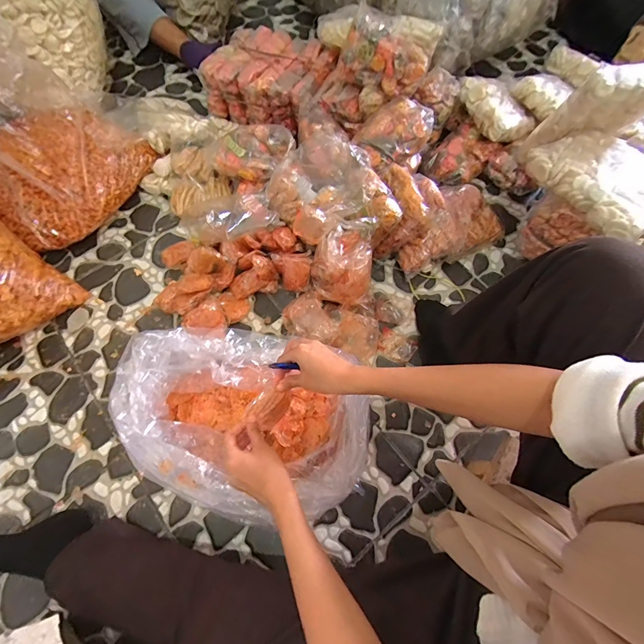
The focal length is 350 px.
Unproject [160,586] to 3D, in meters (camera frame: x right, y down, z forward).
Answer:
(-0.211, 0.344, 0.460)

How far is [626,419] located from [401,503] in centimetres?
45.2

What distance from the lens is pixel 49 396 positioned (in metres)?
0.690

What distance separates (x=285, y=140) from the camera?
2.569 ft

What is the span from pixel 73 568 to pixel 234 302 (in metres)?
0.488

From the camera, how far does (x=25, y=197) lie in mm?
732

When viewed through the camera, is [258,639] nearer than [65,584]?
Yes

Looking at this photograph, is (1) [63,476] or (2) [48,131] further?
(2) [48,131]

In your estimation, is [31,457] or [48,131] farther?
[48,131]

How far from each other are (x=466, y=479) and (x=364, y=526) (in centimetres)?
25.8

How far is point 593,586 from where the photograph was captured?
0.651ft

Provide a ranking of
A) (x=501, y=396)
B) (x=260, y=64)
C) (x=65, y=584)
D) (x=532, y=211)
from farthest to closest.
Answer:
(x=260, y=64) > (x=532, y=211) > (x=65, y=584) > (x=501, y=396)

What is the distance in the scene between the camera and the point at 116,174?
790mm

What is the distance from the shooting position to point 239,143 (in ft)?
2.500

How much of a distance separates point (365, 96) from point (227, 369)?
64.1 centimetres

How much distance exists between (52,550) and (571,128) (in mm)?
1129

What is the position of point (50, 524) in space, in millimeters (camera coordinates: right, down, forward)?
(-439, 326, 570)

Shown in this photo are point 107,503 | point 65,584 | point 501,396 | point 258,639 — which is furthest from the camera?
point 107,503

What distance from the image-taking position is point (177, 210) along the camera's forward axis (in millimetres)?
829

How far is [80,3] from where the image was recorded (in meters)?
0.776

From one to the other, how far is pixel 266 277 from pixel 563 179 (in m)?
0.561

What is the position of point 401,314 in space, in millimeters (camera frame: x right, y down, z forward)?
(168, -15, 745)

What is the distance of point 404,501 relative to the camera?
2.036 ft
